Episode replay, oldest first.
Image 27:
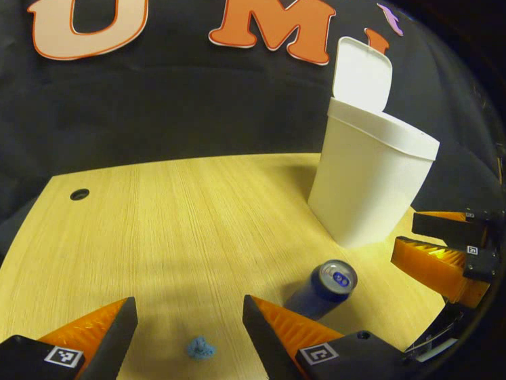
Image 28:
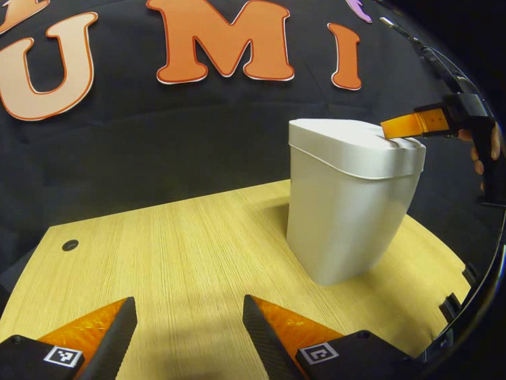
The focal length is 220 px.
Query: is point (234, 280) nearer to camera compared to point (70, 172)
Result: yep
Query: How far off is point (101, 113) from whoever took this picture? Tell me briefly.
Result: About 35.3 centimetres from the camera.
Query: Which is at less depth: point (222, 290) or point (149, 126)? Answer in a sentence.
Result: It's point (222, 290).
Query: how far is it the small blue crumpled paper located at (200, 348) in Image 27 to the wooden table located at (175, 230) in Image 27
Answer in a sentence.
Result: It's about 21.2 centimetres.
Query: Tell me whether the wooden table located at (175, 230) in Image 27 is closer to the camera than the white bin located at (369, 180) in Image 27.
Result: nope
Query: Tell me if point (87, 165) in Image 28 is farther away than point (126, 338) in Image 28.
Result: yep
